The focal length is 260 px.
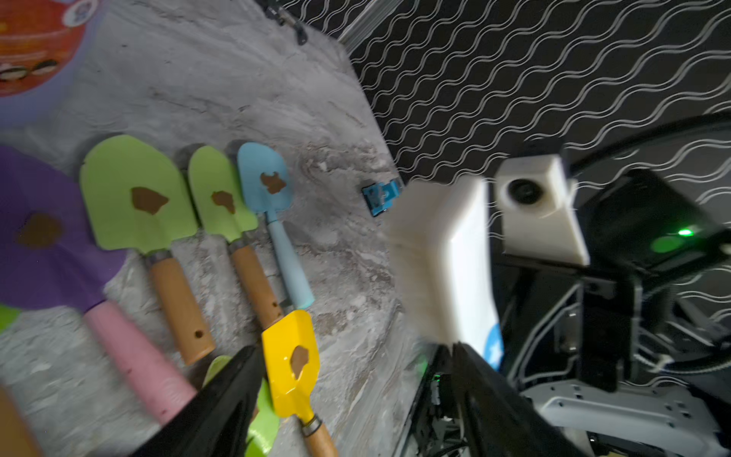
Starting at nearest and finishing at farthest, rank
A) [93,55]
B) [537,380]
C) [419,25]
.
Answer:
[537,380], [93,55], [419,25]

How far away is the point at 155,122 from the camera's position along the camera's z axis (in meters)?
0.258

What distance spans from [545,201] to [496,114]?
51.7 centimetres

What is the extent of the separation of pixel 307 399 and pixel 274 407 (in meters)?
0.045

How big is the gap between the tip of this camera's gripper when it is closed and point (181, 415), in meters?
0.055

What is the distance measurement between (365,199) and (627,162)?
50.7 centimetres

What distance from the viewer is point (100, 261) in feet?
0.629

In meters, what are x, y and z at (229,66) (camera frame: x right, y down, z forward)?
(-0.183, -0.196, 0.357)

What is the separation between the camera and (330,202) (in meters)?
0.430

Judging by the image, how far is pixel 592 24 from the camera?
476 mm

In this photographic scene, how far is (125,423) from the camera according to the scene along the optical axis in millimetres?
178

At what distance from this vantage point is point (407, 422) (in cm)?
40.0

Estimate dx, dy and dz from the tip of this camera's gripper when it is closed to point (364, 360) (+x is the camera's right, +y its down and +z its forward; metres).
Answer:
(0.006, 0.144, 0.275)

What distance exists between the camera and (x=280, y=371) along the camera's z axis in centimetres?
26.2

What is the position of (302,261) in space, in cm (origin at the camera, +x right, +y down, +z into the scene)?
(-7.7, 5.6, 34.3)

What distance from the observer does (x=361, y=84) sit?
29.71 inches

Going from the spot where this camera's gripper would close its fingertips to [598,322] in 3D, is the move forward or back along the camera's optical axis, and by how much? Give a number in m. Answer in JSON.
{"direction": "forward", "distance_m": 0.073}

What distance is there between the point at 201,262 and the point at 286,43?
1.384ft

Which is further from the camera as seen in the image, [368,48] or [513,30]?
[368,48]

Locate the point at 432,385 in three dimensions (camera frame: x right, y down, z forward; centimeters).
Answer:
(13.0, 28.5, 46.0)

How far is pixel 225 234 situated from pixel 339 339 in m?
0.196

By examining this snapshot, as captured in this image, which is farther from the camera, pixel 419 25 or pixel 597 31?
pixel 419 25

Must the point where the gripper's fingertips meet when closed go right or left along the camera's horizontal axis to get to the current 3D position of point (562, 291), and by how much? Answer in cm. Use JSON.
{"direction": "right", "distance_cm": 12.5}

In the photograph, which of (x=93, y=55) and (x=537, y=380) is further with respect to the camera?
(x=93, y=55)

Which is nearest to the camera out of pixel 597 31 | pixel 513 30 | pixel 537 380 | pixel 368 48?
pixel 537 380

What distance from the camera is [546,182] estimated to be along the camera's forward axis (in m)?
0.150

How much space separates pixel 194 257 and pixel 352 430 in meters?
0.270
